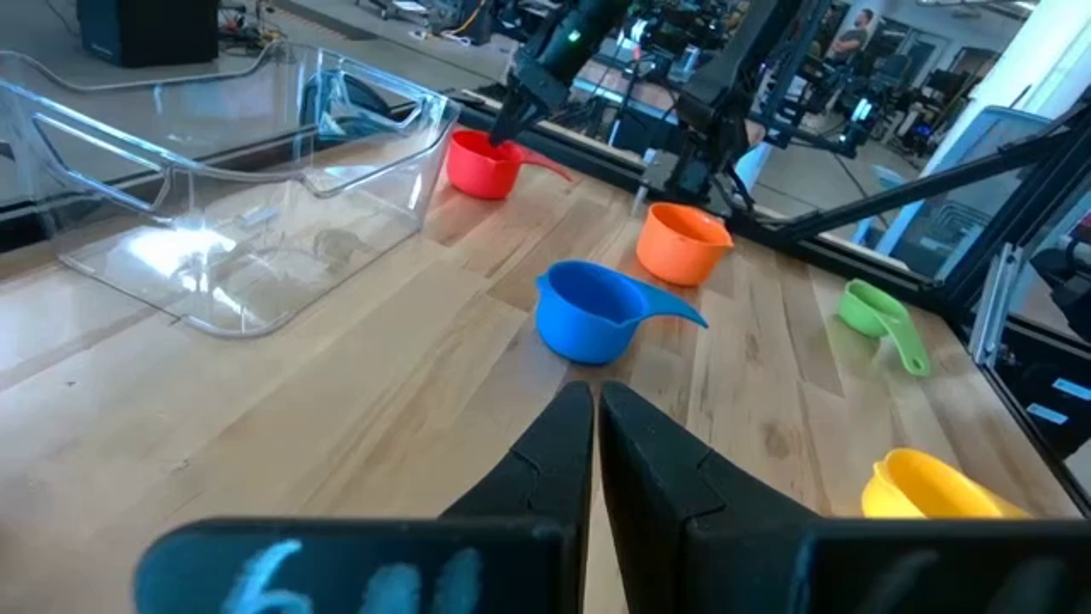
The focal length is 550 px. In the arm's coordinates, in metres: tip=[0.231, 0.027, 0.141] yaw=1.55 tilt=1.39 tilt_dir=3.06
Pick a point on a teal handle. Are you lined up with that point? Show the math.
Teal handle: pixel (665, 304)
Going straight down, the gripper lands: below the image
Offset right in the image ≈ 0.110 m
Offset up in the image ≈ 0.271 m
Image right, in the arm's axes = (cos(yaw), sin(yaw)) = (cos(1.55), sin(1.55)) = (0.021, 1.000)
Image up, in the arm's axes = (-sin(yaw), cos(yaw)) = (-1.000, 0.021)
Move = offset right × image right + offset up × image up = 0.110 × (0.021, 1.000) + 0.271 × (-1.000, 0.021) = (-0.269, 0.116) m
Target = tip + move = (0.231, 0.027) + (-0.269, 0.116) = (-0.038, 0.143) m
Length of the move = √((-0.269)² + 0.116²) = 0.293 m
Lined up (within 0.02 m)? 0.293 ≥ 0.02, so no
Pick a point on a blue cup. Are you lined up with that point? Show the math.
Blue cup: pixel (616, 301)
Going straight down, the gripper lands: below the image
Offset right in the image ≈ 0.077 m
Offset up in the image ≈ 0.282 m
Image right, in the arm's axes = (cos(yaw), sin(yaw)) = (cos(1.55), sin(1.55)) = (0.021, 1.000)
Image up, in the arm's axes = (-sin(yaw), cos(yaw)) = (-1.000, 0.021)
Move = offset right × image right + offset up × image up = 0.077 × (0.021, 1.000) + 0.282 × (-1.000, 0.021) = (-0.280, 0.083) m
Target = tip + move = (0.231, 0.027) + (-0.280, 0.083) = (-0.049, 0.110) m
Length of the move = √((-0.280)² + 0.083²) = 0.292 m
Lined up (within 0.02 m)? 0.292 ≥ 0.02, so no
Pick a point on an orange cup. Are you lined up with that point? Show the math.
Orange cup: pixel (684, 244)
Going straight down, the gripper lands: below the image
Offset right in the image ≈ 0.147 m
Offset up in the image ≈ 0.382 m
Image right, in the arm's axes = (cos(yaw), sin(yaw)) = (cos(1.55), sin(1.55)) = (0.021, 1.000)
Image up, in the arm's axes = (-sin(yaw), cos(yaw)) = (-1.000, 0.021)
Move = offset right × image right + offset up × image up = 0.147 × (0.021, 1.000) + 0.382 × (-1.000, 0.021) = (-0.379, 0.155) m
Target = tip + move = (0.231, 0.027) + (-0.379, 0.155) = (-0.148, 0.182) m
Length of the move = √((-0.379)² + 0.155²) = 0.409 m
Lined up (within 0.02 m)? 0.409 ≥ 0.02, so no
